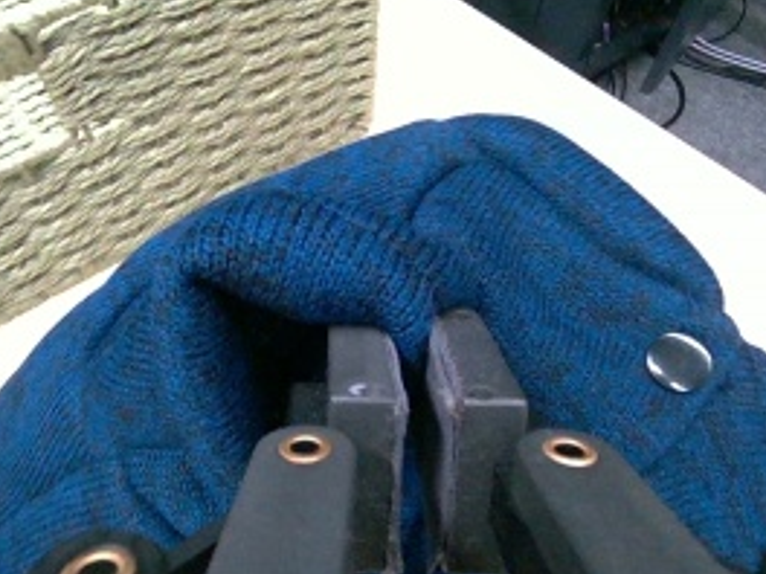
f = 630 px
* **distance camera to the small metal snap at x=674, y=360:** 11 centimeters.
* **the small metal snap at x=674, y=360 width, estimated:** 1 centimeter.
